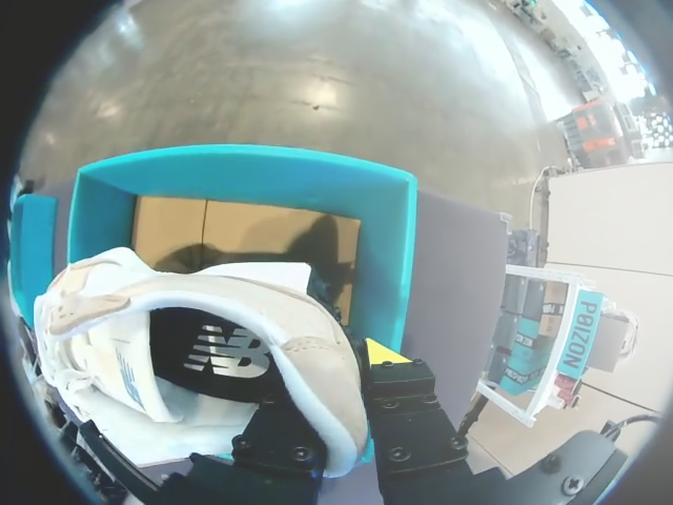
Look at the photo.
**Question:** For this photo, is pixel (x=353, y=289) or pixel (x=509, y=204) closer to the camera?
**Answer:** Pixel (x=353, y=289).

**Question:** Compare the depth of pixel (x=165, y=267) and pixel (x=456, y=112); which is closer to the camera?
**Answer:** Pixel (x=165, y=267).

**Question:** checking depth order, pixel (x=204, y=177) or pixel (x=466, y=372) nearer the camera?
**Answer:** Pixel (x=204, y=177).

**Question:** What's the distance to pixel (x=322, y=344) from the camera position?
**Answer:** 2.9 inches.

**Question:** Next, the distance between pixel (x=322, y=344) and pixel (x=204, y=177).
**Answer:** 7.6 inches.

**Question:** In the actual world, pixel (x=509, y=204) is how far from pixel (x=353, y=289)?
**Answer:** 68.0 inches.

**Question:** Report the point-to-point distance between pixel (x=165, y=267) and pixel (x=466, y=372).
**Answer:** 22.2 inches.

